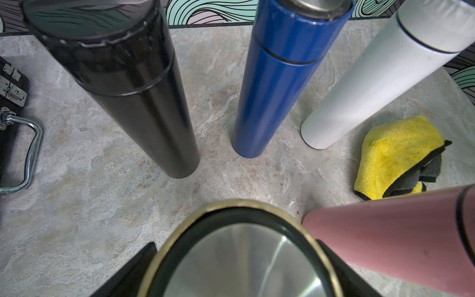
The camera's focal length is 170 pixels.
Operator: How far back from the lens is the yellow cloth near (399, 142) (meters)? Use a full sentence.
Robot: The range from the camera to the yellow cloth near (399, 142) is 0.284m.
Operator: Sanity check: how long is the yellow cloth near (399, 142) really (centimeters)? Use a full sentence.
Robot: Judging from the image, the yellow cloth near (399, 142) is about 15.9cm long.
